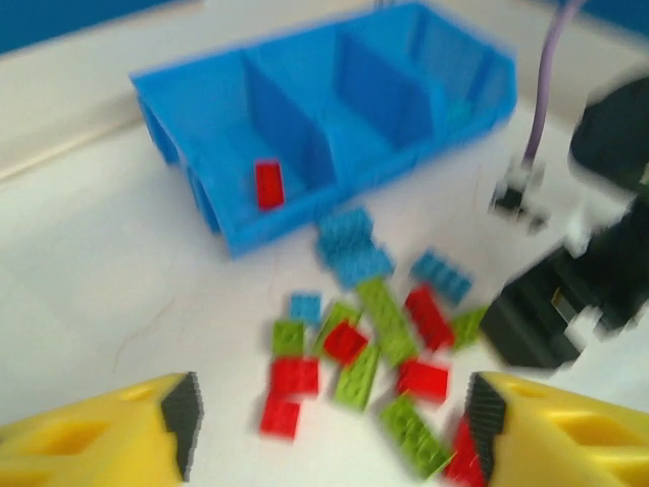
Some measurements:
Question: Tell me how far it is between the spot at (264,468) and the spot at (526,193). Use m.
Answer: Best guess: 0.31 meters.

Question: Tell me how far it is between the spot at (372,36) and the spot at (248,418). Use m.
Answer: Best guess: 0.56 meters.

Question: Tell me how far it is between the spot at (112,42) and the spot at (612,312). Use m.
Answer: Best guess: 0.61 meters.

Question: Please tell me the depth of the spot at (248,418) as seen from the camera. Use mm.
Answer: I'd say 364 millimeters.

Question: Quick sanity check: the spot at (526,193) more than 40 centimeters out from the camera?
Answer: no

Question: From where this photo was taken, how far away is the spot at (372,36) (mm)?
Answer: The camera is 615 millimeters from the spot at (372,36).

